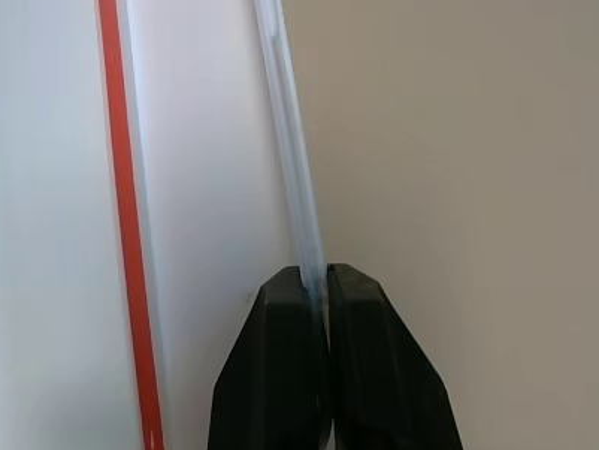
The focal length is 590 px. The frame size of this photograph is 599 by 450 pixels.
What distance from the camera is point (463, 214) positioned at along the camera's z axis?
152 millimetres

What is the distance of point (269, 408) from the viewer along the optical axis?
79 mm

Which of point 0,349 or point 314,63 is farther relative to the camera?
point 314,63

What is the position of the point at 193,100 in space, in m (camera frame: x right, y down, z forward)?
(-0.027, -0.031, 0.152)

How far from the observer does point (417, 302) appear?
0.147m

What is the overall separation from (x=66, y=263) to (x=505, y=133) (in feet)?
0.377

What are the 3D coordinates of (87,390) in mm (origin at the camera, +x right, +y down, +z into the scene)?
(-49, 38, 131)

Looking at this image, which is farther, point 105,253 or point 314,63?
point 314,63

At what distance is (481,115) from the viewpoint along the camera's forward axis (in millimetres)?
158

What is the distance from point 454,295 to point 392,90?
2.28 inches

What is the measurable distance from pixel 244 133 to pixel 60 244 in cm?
5.2

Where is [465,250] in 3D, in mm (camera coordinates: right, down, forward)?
(41, 7, 149)

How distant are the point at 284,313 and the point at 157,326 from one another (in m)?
0.050

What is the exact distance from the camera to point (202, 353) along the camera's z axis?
0.136 meters

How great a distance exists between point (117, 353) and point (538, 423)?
0.099m

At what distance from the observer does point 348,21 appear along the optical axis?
0.563 feet

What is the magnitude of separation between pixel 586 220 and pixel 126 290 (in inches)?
4.45

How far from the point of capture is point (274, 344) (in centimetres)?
9.1

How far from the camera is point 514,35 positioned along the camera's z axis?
164 mm

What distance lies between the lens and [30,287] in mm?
137
